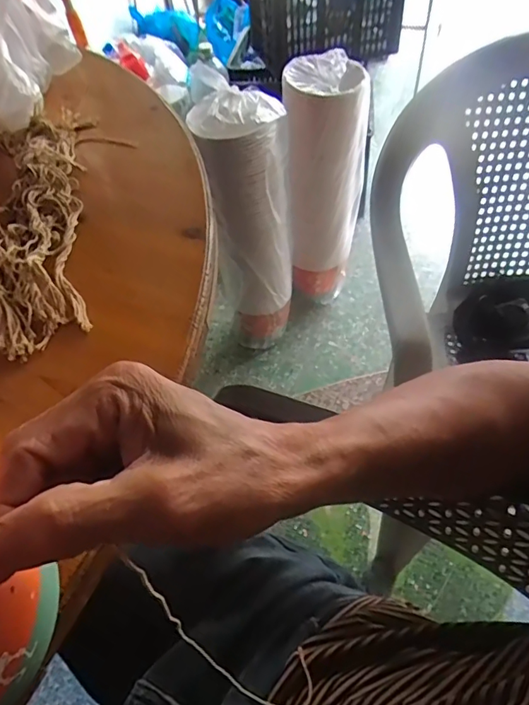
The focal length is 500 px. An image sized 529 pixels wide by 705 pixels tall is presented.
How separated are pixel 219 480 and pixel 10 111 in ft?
1.854

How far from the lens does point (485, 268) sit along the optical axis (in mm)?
878

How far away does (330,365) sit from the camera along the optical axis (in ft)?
4.269

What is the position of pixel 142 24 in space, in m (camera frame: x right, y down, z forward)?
(-0.507, -1.368, 2.101)

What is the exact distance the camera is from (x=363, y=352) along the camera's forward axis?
1.316m

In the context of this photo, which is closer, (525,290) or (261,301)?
(525,290)

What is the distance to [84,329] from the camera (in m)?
0.403

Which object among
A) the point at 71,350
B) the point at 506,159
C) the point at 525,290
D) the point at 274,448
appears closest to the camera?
the point at 274,448

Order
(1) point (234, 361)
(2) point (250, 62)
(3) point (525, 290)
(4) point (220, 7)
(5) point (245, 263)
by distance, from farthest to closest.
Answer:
(4) point (220, 7) → (2) point (250, 62) → (1) point (234, 361) → (5) point (245, 263) → (3) point (525, 290)

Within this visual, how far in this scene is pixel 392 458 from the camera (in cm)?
25.8

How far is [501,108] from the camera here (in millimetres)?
705

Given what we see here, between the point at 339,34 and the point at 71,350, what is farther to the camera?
the point at 339,34

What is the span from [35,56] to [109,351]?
1.383 ft

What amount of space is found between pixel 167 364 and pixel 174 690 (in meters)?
0.257

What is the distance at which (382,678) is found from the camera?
339 millimetres

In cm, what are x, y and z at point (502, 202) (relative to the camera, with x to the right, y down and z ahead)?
(38.0, -24.0, 80.3)

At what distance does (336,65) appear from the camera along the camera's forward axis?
970mm

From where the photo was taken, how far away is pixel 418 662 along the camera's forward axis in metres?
0.344

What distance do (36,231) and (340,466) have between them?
38.0cm

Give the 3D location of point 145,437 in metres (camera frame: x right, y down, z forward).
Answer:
(-0.045, 0.032, 0.191)

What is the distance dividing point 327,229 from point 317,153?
21.8 centimetres

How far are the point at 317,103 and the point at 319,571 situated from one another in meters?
0.788

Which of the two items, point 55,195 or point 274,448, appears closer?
point 274,448
